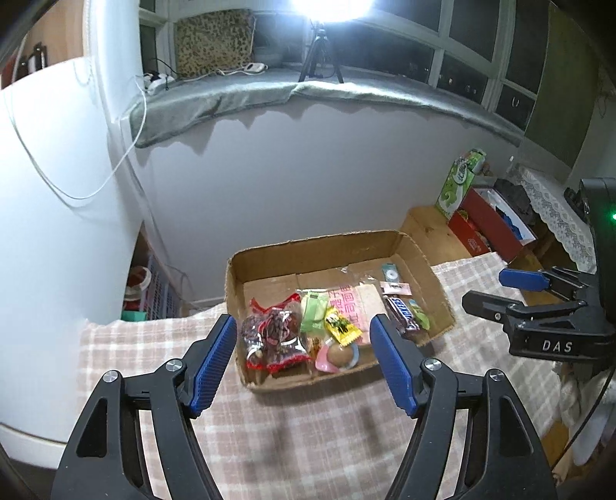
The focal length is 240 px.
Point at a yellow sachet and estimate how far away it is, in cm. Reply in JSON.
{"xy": [341, 326], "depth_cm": 24.4}
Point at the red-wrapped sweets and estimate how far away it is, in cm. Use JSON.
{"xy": [272, 334], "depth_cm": 23.3}
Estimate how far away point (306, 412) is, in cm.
22.9
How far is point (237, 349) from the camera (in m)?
0.217
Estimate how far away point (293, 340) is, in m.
0.224
